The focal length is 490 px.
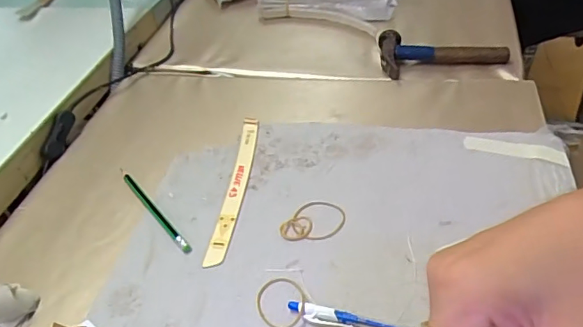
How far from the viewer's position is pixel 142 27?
2.388ft

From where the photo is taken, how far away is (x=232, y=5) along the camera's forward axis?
800 millimetres

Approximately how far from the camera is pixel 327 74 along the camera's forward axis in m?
0.643

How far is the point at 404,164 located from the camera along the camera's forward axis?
0.497 m

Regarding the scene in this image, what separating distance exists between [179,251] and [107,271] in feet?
0.209

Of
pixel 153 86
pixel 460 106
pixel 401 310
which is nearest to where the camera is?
pixel 401 310

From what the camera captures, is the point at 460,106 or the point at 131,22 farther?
the point at 131,22

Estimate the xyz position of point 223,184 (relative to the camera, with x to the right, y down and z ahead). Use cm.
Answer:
(-6.9, 2.1, 49.9)

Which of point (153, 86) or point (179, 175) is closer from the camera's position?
point (179, 175)

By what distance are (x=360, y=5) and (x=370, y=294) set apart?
0.485 meters

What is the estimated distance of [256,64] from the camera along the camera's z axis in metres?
0.672

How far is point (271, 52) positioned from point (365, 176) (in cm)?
28.1

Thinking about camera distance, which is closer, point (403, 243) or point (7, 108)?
point (403, 243)

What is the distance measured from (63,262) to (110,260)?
4.4cm

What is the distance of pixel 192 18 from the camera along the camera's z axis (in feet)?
2.537

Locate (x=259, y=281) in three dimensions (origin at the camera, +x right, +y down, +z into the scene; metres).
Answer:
(-0.027, 0.098, 0.410)

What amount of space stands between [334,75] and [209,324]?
14.52 inches

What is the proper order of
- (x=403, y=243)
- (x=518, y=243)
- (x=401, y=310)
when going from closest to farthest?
(x=518, y=243) < (x=401, y=310) < (x=403, y=243)

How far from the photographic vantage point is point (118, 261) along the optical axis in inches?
17.13

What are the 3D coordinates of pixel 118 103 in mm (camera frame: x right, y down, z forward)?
(-222, -77, 632)

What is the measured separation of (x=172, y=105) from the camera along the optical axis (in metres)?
0.628

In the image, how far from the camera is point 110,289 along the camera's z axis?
419mm

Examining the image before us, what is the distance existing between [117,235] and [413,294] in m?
0.271
